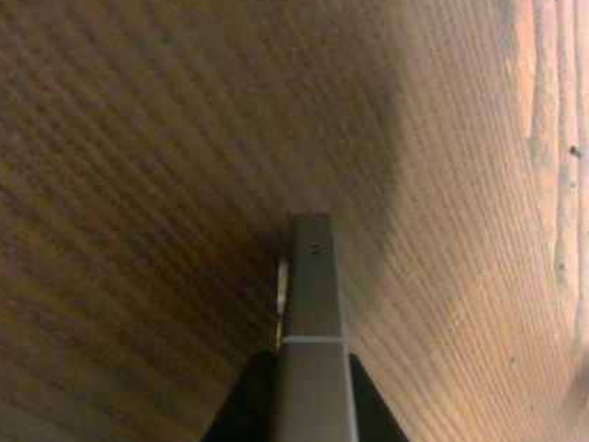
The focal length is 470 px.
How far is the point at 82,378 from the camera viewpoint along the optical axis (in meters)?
0.088

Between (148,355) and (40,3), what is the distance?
6.4 cm

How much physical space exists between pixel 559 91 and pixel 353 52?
98mm

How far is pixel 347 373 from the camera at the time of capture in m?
0.071

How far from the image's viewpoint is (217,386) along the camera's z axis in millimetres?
108

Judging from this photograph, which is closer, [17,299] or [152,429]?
[17,299]

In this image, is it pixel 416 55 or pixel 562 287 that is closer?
pixel 416 55

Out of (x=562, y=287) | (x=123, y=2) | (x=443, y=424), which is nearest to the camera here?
(x=123, y=2)

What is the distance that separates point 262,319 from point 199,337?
16 mm

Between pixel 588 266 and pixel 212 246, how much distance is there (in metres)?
0.215

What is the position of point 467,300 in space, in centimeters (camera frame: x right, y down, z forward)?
(6.3, 2.9, 16.5)

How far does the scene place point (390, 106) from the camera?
110 millimetres

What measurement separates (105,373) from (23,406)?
1.4cm

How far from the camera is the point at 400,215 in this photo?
0.415 feet

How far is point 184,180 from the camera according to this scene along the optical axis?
0.086 meters

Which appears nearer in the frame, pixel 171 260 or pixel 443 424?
pixel 171 260

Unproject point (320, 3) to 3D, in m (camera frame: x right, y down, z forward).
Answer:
(0.005, -0.042, 0.090)

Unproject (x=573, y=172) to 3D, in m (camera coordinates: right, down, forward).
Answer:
(0.115, -0.020, 0.184)

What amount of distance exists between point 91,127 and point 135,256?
0.024 metres

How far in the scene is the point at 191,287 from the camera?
95 mm

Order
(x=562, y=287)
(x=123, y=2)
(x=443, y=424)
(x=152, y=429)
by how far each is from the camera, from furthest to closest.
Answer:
(x=562, y=287), (x=443, y=424), (x=152, y=429), (x=123, y=2)

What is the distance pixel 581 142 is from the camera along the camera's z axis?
17.9cm

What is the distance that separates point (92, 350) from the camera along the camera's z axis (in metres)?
0.087
